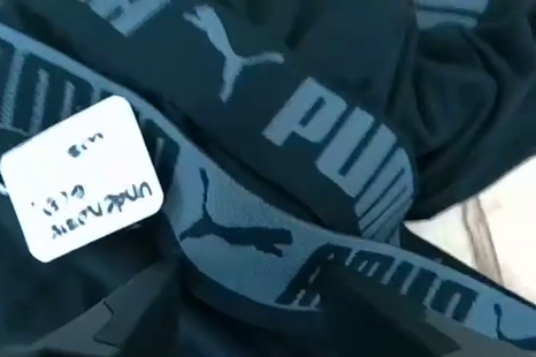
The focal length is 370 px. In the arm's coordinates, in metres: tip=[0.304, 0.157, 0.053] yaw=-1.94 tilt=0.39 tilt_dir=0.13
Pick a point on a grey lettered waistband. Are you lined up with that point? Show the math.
Grey lettered waistband: at (239, 235)
Spot straight below the gripper: (254, 273)
Error right in the image ≈ -0.004 m
Error up in the image ≈ 0.011 m
Image right, in the arm's axes = (cos(yaw), sin(yaw)) = (cos(-1.94), sin(-1.94)) = (-0.361, -0.933)
Image up, in the arm's axes = (-sin(yaw), cos(yaw)) = (0.933, -0.361)
Move = error right · image right + error up · image up = -0.004 · (-0.361, -0.933) + 0.011 · (0.933, -0.361) = (0.012, 0.000) m
Target = tip + move = (0.304, 0.157) + (0.012, 0.000) = (0.316, 0.157) m
Distance to move = √(0.012² + 0.000²) = 0.012 m
Lined up (within 0.02 m)? 0.012 < 0.02, so yes
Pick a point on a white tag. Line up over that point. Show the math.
White tag: at (78, 179)
Spot straight below the gripper: (254, 273)
Error right in the image ≈ -0.051 m
Error up in the image ≈ 0.027 m
Image right, in the arm's axes = (cos(yaw), sin(yaw)) = (cos(-1.94), sin(-1.94)) = (-0.361, -0.933)
Image up, in the arm's axes = (-sin(yaw), cos(yaw)) = (0.933, -0.361)
Move = error right · image right + error up · image up = -0.051 · (-0.361, -0.933) + 0.027 · (0.933, -0.361) = (0.044, 0.038) m
Target = tip + move = (0.304, 0.157) + (0.044, 0.038) = (0.348, 0.195) m
Distance to move = √(0.044² + 0.038²) = 0.058 m
Already lined up (within 0.02 m)? 0.058 ≥ 0.02, so no
